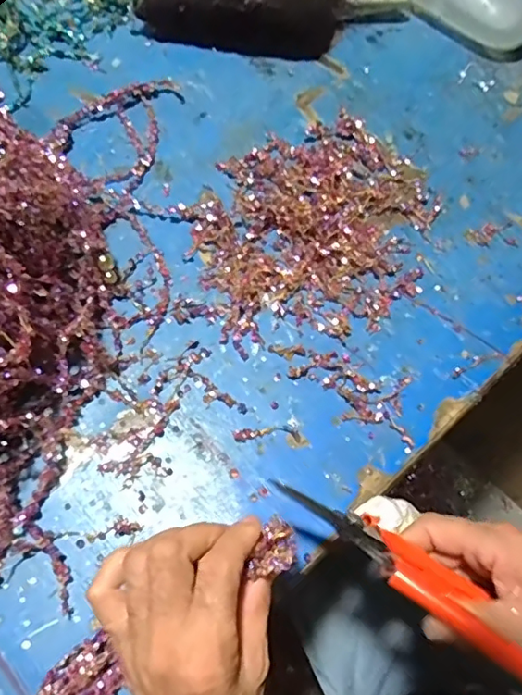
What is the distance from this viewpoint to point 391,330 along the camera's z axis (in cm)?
40.7

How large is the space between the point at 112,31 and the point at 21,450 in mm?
413

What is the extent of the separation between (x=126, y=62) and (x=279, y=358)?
1.098 feet

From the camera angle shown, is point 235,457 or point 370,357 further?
point 370,357

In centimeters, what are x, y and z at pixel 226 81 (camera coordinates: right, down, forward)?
(-3.3, -24.1, 51.2)

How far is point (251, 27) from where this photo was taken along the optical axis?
0.506 meters

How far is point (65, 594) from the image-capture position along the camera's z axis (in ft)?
1.031

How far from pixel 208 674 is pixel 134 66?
1.665 ft

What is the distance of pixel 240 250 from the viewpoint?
16.87 inches

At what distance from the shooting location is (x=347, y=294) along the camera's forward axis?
16.34 inches

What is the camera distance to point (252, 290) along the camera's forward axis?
41.1 cm

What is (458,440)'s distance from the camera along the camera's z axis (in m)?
1.058

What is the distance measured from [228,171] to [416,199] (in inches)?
6.13

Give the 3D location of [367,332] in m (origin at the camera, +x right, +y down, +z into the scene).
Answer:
(0.078, -0.010, 0.404)

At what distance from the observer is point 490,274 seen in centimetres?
43.4

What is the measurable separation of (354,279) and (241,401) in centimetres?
13.1

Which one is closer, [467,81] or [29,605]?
[29,605]

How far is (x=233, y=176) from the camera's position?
0.460m

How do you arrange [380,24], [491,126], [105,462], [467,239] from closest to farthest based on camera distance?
[105,462]
[467,239]
[491,126]
[380,24]

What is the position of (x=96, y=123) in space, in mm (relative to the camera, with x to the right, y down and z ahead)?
(-145, -195, 483)

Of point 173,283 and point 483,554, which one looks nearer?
point 483,554

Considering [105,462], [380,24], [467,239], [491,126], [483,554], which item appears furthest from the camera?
[380,24]

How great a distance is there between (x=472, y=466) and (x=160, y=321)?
0.879 metres
